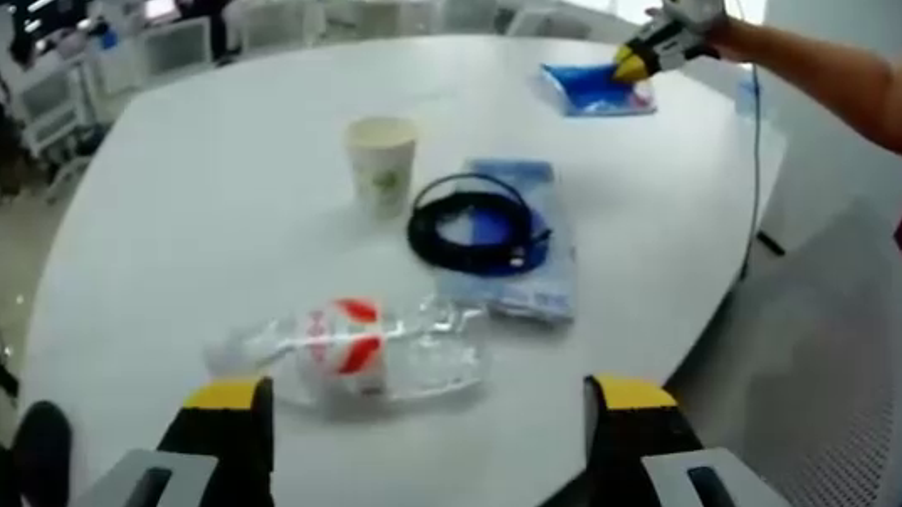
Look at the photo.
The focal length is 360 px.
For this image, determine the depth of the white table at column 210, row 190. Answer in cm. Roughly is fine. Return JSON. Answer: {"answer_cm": 37}
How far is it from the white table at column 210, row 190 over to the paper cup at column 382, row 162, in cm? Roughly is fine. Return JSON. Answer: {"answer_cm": 23}
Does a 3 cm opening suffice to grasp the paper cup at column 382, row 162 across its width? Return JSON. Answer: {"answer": false}
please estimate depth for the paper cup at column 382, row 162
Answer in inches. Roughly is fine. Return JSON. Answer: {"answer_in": 12}
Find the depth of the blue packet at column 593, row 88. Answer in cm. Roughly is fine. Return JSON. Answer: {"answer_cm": 34}
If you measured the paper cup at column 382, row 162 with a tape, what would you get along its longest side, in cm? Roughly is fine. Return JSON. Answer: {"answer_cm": 9}
